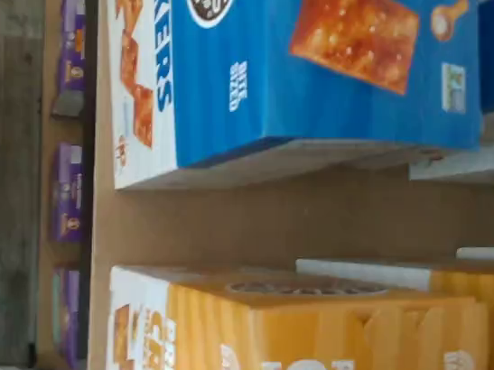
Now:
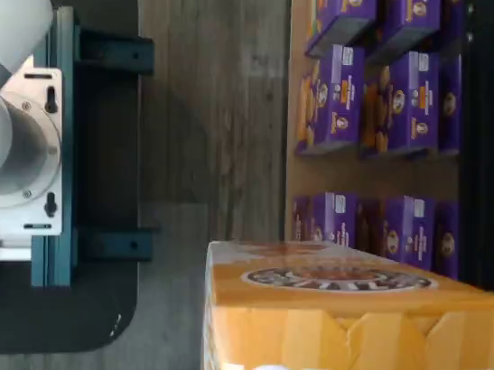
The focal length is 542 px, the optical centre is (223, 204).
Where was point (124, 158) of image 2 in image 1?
out of view
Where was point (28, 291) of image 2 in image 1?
out of view
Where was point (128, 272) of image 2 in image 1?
out of view
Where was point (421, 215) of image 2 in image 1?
hidden
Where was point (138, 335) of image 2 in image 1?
out of view
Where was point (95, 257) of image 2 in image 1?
out of view
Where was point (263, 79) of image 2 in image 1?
[20, 40]
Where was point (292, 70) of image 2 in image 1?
[47, 30]
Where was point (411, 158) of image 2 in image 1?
hidden
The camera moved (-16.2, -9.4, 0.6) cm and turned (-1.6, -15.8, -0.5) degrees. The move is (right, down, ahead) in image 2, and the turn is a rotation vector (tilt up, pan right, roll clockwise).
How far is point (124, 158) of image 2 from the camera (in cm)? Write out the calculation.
Same point in image 1: out of view, so can't triangulate
Estimated depth ~ 71.1 cm
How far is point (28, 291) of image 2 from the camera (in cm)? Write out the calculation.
Same point in image 1: out of view, so can't triangulate
Estimated depth ~ 68.6 cm
